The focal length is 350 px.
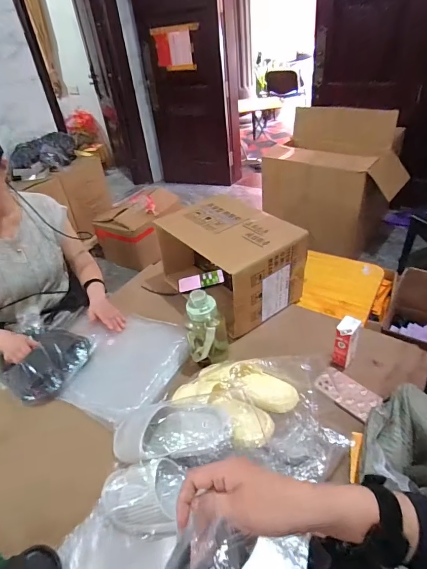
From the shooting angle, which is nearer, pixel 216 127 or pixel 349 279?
pixel 349 279

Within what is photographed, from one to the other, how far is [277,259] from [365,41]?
174.7cm

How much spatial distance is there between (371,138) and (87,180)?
1.702m

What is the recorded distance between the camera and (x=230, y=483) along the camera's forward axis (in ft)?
1.032

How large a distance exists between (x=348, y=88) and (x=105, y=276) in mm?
1859

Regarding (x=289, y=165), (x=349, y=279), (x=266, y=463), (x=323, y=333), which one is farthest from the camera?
(x=289, y=165)

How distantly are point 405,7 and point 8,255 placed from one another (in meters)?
2.150

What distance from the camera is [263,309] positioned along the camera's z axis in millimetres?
995

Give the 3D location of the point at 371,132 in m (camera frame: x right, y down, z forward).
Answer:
(0.818, -0.789, 1.836)

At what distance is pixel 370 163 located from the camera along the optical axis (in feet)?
5.360

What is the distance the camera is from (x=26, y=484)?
0.857 metres

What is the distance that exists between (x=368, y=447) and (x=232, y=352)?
0.454 meters

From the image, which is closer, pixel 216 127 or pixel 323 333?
pixel 323 333

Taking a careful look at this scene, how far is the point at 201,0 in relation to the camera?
7.356 ft

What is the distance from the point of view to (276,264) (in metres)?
0.923

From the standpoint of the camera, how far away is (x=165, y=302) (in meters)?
1.135

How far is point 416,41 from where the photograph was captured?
1.795m

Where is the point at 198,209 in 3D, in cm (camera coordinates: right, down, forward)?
(-4.8, -23.5, 110.8)

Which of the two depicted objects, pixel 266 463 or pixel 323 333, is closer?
pixel 266 463

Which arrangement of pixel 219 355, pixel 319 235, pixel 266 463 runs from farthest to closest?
1. pixel 319 235
2. pixel 219 355
3. pixel 266 463

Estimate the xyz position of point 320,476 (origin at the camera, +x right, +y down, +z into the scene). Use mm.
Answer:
(203, 364, 672)

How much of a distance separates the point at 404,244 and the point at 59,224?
166.8 cm

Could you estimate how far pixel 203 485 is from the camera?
327 millimetres
